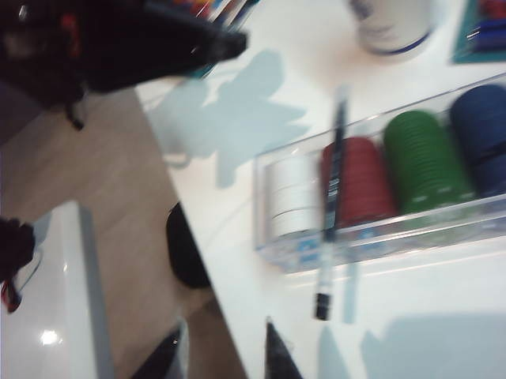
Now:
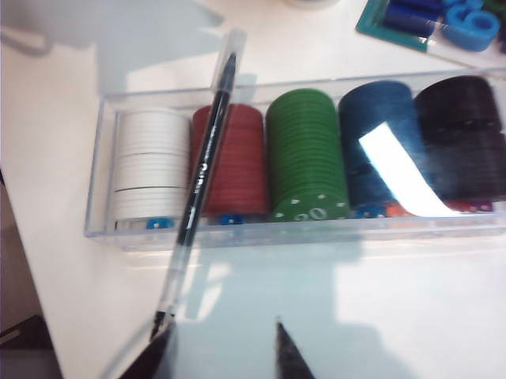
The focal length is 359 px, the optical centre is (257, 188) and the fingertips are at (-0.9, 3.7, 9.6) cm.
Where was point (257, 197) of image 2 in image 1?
[383, 203]
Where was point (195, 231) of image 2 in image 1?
[337, 230]
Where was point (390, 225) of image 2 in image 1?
out of view
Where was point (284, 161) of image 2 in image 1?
[404, 167]
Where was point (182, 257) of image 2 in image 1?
[330, 252]
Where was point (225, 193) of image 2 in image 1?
[355, 203]
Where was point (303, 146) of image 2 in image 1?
[418, 151]
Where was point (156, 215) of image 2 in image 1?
[303, 229]
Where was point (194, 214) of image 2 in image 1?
[335, 216]
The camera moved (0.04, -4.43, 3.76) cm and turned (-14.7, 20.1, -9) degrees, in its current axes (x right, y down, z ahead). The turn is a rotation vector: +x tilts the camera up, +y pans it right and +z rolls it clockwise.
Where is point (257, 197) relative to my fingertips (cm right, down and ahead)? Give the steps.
Same point in image 1: (383, 203)
Lens distortion: small
With the camera's turn undone = (383, 203) rotated by (14.7, -20.1, 9) degrees = (257, 120)
Disparity in y = 120 - 197 = -77 px
Pixels from centre = 120 - 188 = -68 px
Depth = (focal length * move down - pixels from centre * move ahead) / disparity = (359 * (-4.43) - (-68) * 3.76) / (-77) = (-1590.37 - (-255.68)) / (-77) = -1334.69 / (-77) = 17.3 cm
Right of the camera = (x - centre x) * depth / focal length = (257 - 257) * 17.3 / 359 = 0.0 cm
Down from the camera = (y - centre y) * depth / focal length = (197 - 188) * 17.3 / 359 = 0.4 cm
Offset = (right, down, depth) - fingertips = (0.0, 0.4, 17.3) - (-0.9, 3.7, 9.6) = (0.9, -3.3, 7.7) cm
Would closing now pinch that exact spot? no
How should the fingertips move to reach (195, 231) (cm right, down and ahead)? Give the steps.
Same point in image 1: (337, 230)
Lens distortion: small
With the camera's turn undone = (337, 230) rotated by (14.7, -20.1, 9) degrees = (209, 139)
Disparity in y = 139 - 231 = -92 px
Pixels from centre = 139 - 188 = -49 px
Depth = (focal length * move down - pixels from centre * move ahead) / disparity = (359 * (-4.43) - (-49) * 3.76) / (-92) = (-1590.37 - (-184.24)) / (-92) = -1406.13 / (-92) = 15.3 cm
Right of the camera = (x - centre x) * depth / focal length = (195 - 257) * 15.3 / 359 = -2.6 cm
Down from the camera = (y - centre y) * depth / focal length = (231 - 188) * 15.3 / 359 = 1.8 cm
Offset = (right, down, depth) - fingertips = (-2.6, 1.8, 15.3) - (-0.9, 3.7, 9.6) = (-1.7, -1.9, 5.7) cm
Would closing now pinch that exact spot? no
